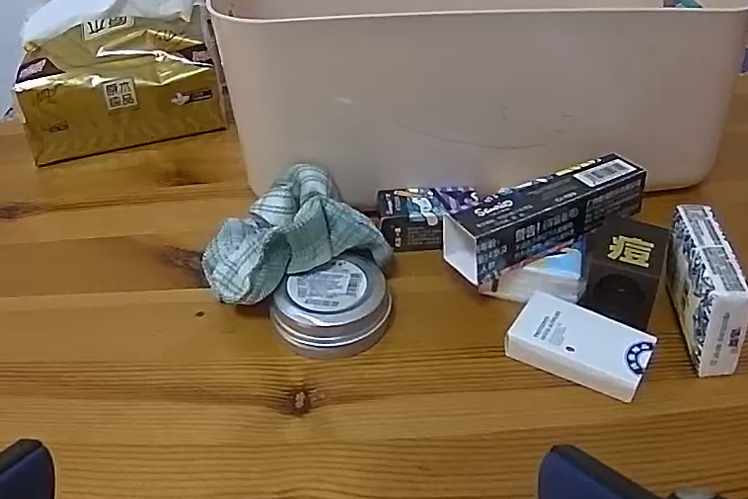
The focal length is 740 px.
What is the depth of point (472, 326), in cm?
32.6
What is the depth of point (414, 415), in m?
0.29
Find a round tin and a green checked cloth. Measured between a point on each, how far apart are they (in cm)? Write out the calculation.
Round tin: pixel (334, 307), depth ~ 31.4 cm
Green checked cloth: pixel (295, 227), depth ~ 31.4 cm
Gap across the image ~ 3.8 cm
Depth gap = 31.4 - 31.4 = 0.0 cm
Straight-line distance = sqrt(gap across the image**2 + depth gap**2) = sqrt(3.8**2 + 0.0**2) = 3.8 cm
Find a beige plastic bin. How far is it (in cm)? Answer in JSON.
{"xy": [486, 53], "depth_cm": 32.0}
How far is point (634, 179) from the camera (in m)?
0.33
